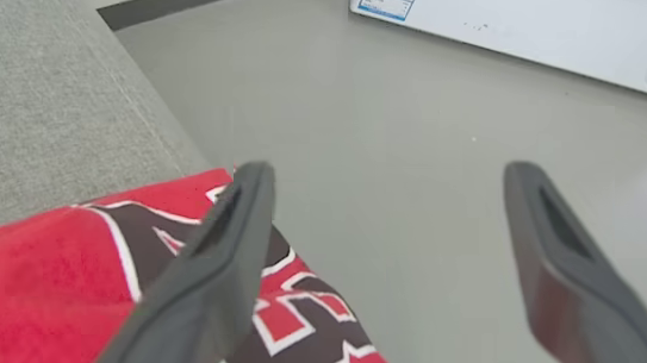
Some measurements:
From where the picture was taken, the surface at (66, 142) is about 8 in away.
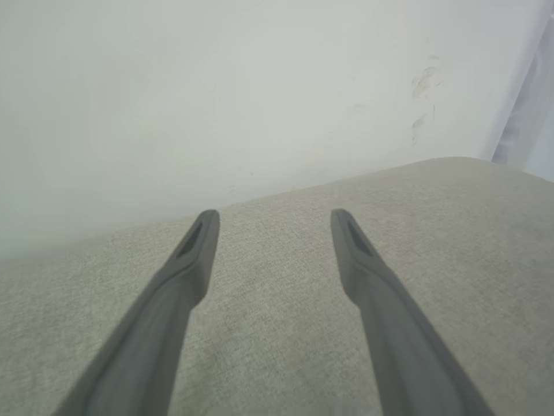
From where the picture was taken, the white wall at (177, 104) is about 15 in away.
